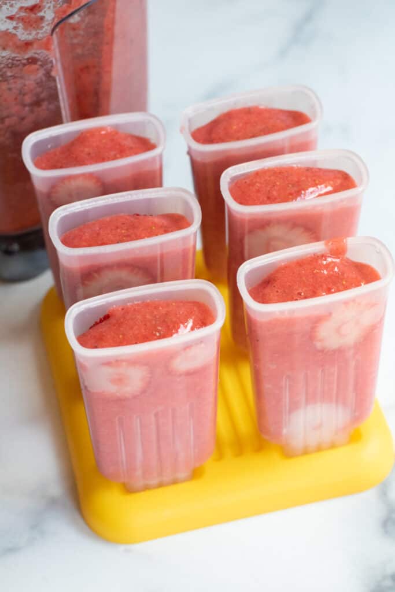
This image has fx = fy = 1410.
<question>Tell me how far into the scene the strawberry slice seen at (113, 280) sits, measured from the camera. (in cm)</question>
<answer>64.8</answer>
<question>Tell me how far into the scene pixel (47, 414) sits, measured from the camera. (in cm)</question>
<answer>70.2</answer>
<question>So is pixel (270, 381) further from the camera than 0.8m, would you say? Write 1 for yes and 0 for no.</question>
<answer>0</answer>
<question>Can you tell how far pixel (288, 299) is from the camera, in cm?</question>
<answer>60.6</answer>
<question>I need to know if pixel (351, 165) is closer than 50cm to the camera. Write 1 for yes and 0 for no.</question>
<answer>0</answer>
